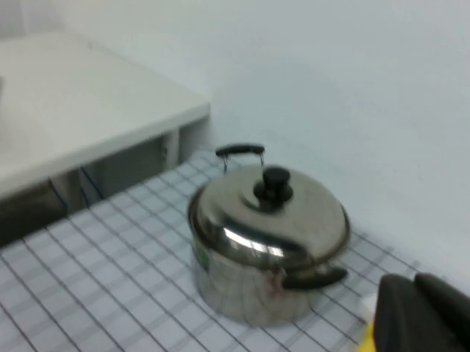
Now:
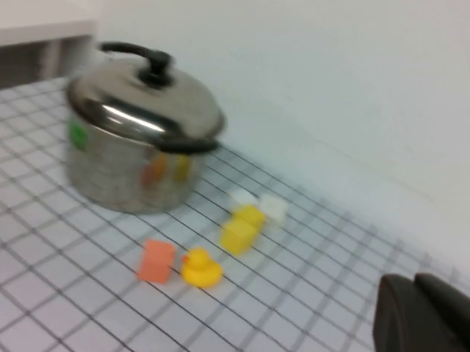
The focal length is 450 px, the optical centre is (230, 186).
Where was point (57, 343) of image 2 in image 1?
out of view
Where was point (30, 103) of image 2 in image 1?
[160, 200]
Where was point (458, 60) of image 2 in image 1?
out of view
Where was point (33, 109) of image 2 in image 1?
[162, 206]
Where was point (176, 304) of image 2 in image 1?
out of view
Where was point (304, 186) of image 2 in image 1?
[444, 273]
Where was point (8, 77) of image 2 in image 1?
[139, 150]
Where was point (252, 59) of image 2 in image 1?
[377, 138]
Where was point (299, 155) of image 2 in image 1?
[437, 239]
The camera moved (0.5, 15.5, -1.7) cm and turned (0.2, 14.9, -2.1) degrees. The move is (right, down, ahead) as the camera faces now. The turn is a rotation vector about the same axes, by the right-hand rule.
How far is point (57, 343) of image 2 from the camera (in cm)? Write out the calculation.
In image 1: out of view, so can't triangulate
Depth by eye ≈ 44.2 cm
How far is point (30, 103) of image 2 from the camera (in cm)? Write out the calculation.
In image 1: (160, 200)
Lens distortion: small
With the camera's turn undone = (160, 200) rotated by (-0.2, -14.9, 2.1) degrees = (32, 198)
Parallax in y = 198 − 103 = 95 px
Pixels from centre = 198 − 186 = 12 px
Depth = (focal length × move down − pixels from centre × move ahead) / parallax = (450 × 15.5 − 12 × (-1.7)) / 95 = (6975 − (-20.4)) / 95 = 6995.4 / 95 = 73.6 cm
